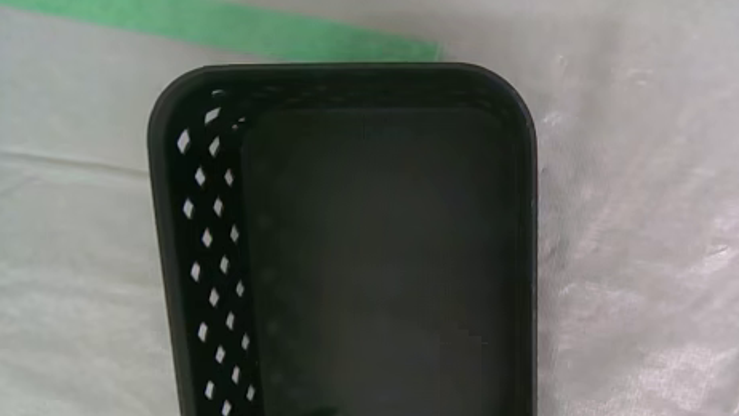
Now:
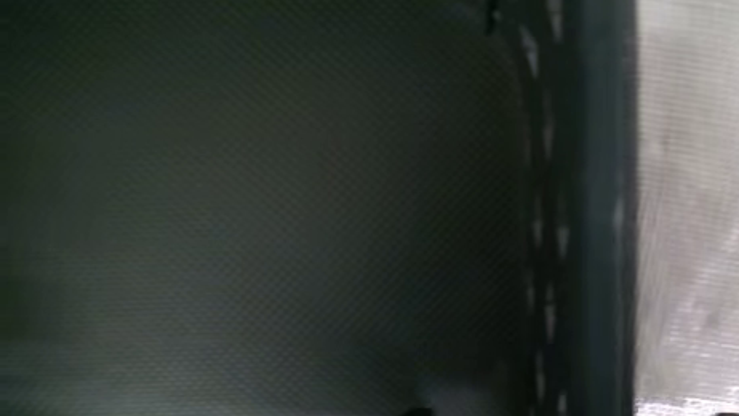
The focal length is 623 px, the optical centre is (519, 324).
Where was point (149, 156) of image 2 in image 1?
[367, 175]
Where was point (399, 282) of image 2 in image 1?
[465, 229]
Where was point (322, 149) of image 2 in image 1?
[436, 174]
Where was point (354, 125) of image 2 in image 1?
[449, 165]
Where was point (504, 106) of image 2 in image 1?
[509, 158]
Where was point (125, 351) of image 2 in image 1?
[351, 255]
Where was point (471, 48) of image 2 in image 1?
[496, 135]
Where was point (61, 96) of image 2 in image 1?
[335, 152]
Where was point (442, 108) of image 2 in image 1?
[484, 158]
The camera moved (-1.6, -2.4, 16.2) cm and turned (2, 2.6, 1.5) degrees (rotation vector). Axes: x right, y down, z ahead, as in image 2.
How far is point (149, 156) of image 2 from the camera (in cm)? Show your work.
In image 1: (367, 175)
Lens distortion: small
With the camera's turn undone = (367, 175) rotated by (-2, -2.6, -1.5) degrees = (334, 201)
Disparity in x = 334 - 149 = 185 px
Pixels from centre = 334 - 519 = -185 px
Depth = (focal length × move right - pixels from centre × move ahead) / disparity = (623 × (-1.6) - (-185) × 16.2) / 185 = (-996.8 - (-2997)) / 185 = 2000.2 / 185 = 10.8 cm
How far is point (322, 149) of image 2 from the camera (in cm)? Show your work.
In image 1: (436, 174)
Lens distortion: small
With the camera's turn undone = (436, 174) rotated by (-2, -2.6, -1.5) degrees = (404, 198)
Disparity in x = 404 - 322 = 82 px
Pixels from centre = 404 - 519 = -115 px
Depth = (focal length × move right - pixels from centre × move ahead) / disparity = (623 × (-1.6) - (-115) × 16.2) / 82 = (-996.8 - (-1863)) / 82 = 866.2 / 82 = 10.6 cm
